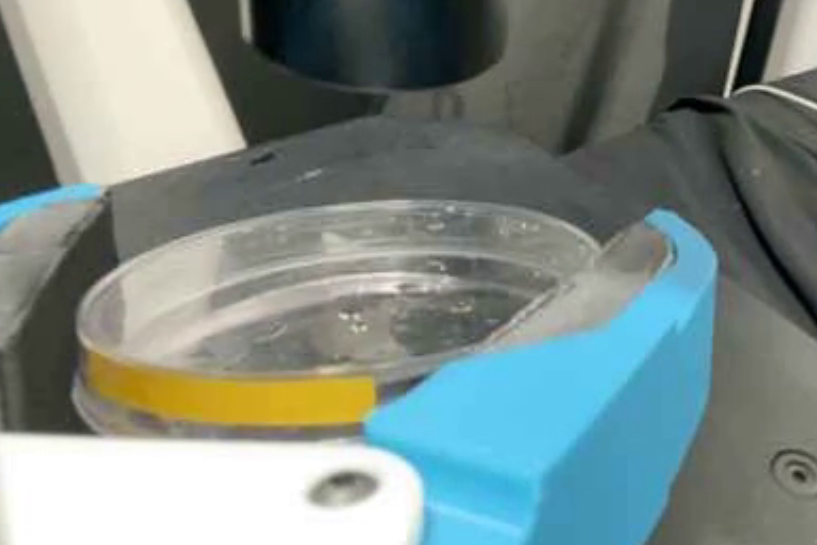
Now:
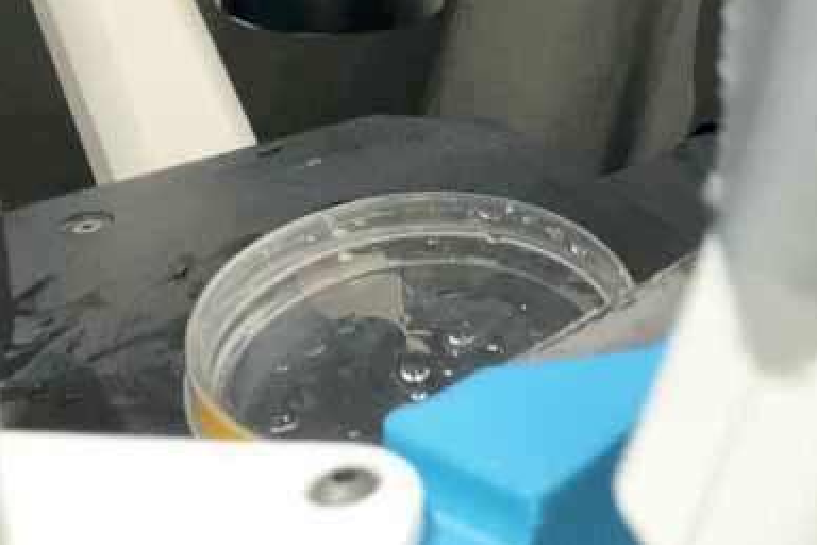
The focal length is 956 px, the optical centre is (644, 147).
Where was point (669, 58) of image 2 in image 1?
[639, 20]
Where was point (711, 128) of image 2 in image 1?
[693, 105]
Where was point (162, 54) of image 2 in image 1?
[140, 40]
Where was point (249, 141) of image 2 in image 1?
[237, 143]
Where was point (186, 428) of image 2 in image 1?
hidden
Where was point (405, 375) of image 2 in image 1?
hidden
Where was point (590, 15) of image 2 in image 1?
out of view
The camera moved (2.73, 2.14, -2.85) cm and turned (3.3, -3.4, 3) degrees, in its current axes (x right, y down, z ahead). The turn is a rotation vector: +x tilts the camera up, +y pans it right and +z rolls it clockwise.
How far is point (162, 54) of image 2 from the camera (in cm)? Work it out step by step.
Match in image 1: (140, 40)
Lens distortion: small
Corrected for the turn = (140, 40) rotated by (-3.3, 3.4, -3) degrees = (209, 122)
Parallax in y = 122 - 54 = 68 px
Pixels from centre = 122 - 147 = -25 px
Depth = (focal length · move down - pixels from centre · move ahead) / parallax = (956 · 2.14 - (-25) · (-2.85)) / 68 = (2045.84 - 71.25) / 68 = 1974.59 / 68 = 29.0 cm
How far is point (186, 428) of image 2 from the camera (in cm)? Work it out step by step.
Match in image 1: hidden, so can't triangulate
Estimated depth ≈ 19.5 cm
